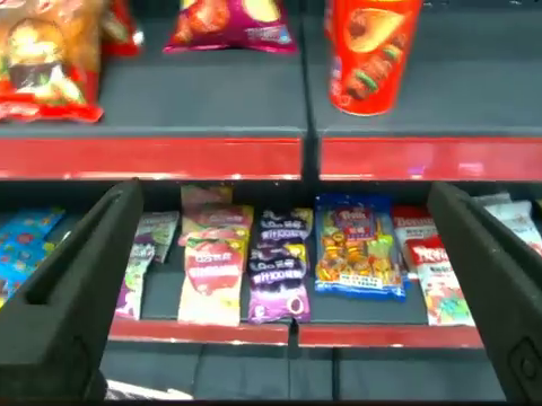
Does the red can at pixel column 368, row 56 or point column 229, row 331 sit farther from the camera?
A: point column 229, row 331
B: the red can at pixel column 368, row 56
A

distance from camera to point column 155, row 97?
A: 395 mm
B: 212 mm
A

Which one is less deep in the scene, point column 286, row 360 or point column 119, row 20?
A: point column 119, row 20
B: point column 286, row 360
A

